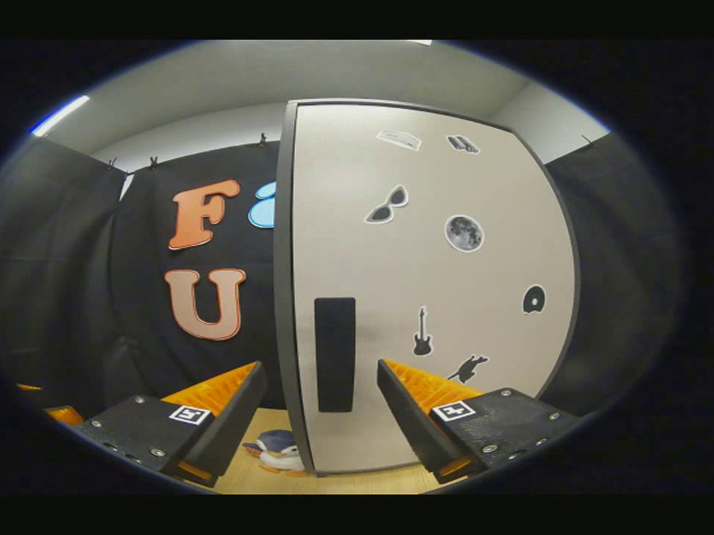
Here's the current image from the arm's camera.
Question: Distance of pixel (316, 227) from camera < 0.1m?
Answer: no

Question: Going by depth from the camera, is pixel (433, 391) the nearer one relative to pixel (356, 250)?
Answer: yes

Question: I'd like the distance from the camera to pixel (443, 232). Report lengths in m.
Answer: around 0.215m

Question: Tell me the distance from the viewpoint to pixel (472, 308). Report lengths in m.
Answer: around 0.215m

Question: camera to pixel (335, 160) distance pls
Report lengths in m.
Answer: around 0.207m

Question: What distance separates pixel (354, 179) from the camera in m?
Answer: around 0.207m

